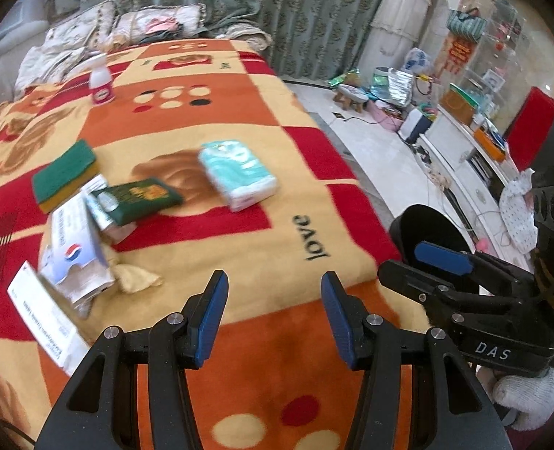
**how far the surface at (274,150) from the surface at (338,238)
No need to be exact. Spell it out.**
One hundred forty-two millimetres.

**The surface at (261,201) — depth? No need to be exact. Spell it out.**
Two hundred thirty-one millimetres.

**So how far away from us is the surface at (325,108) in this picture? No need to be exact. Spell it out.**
One thousand five hundred thirty-one millimetres.

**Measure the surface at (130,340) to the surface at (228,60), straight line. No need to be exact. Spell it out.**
Six hundred seventy-four millimetres.

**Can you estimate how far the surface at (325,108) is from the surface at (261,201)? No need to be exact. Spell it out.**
One thousand six hundred nine millimetres.

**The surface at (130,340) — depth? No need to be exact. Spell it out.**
Sixty-five millimetres.

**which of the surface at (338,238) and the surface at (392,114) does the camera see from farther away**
The surface at (392,114).

